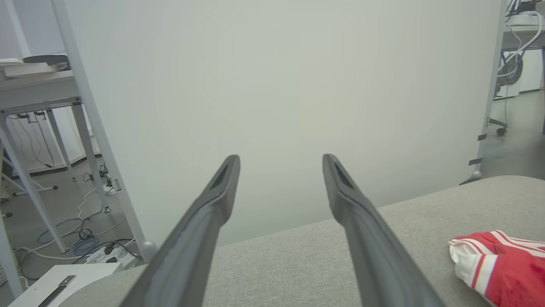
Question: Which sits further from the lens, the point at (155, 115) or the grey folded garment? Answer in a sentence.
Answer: I don't see a grey folded garment.

Question: what is distance of the point at (49, 135) to the camera
Answer in a sentence.
Answer: The camera sees the point at (49, 135) at a depth of 209 cm.

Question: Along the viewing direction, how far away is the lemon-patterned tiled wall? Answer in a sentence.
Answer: I can't find the lemon-patterned tiled wall in this picture.

Question: Let me know whether the point at (482, 140) is farther from the camera than 200 cm. Return a boolean.
Answer: False

